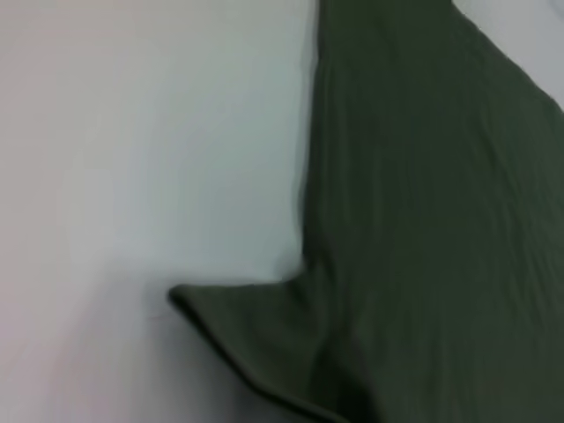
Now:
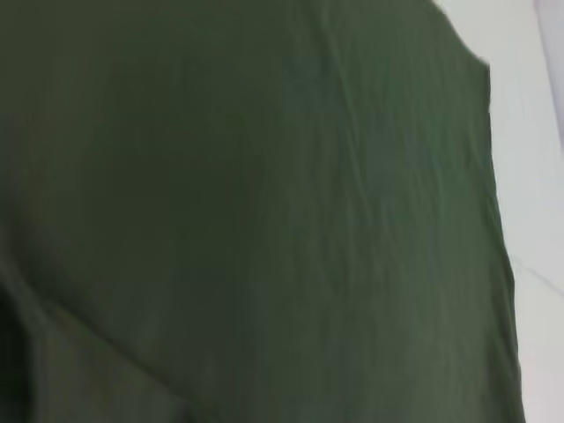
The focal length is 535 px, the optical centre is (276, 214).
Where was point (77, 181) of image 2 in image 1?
[388, 247]
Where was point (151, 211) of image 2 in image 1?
[424, 265]
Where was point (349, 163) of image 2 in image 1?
[520, 223]
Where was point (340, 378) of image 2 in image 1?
[551, 388]
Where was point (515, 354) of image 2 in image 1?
out of view
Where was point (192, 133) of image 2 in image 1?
[431, 210]
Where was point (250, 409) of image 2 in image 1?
[505, 404]
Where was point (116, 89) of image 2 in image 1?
[390, 186]
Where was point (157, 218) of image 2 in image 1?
[427, 269]
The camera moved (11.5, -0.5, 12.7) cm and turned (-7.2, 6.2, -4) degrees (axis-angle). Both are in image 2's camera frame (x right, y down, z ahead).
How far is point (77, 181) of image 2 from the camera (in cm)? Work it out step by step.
Match in image 1: (388, 247)
Lens distortion: small
Corrected for the turn = (388, 247) rotated by (7.2, -6.2, 4) degrees = (328, 185)
Parallax in x = 328 - 77 = 251 px
Pixels from centre = 328 - 276 = 52 px
Depth = (focal length * move right - pixels from centre * move ahead) / parallax = (535 * 11.5 - 52 * 12.7) / 251 = (6152.5 - 660.4) / 251 = 5492.1 / 251 = 21.9 cm
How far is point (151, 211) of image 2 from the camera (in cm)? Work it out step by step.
Match in image 1: (424, 265)
Lens distortion: small
Corrected for the turn = (424, 265) rotated by (7.2, -6.2, 4) degrees = (361, 205)
Parallax in x = 361 - 151 = 210 px
Pixels from centre = 361 - 276 = 85 px
Depth = (focal length * move right - pixels from centre * move ahead) / parallax = (535 * 11.5 - 85 * 12.7) / 210 = (6152.5 - 1079.5) / 210 = 5073 / 210 = 24.2 cm
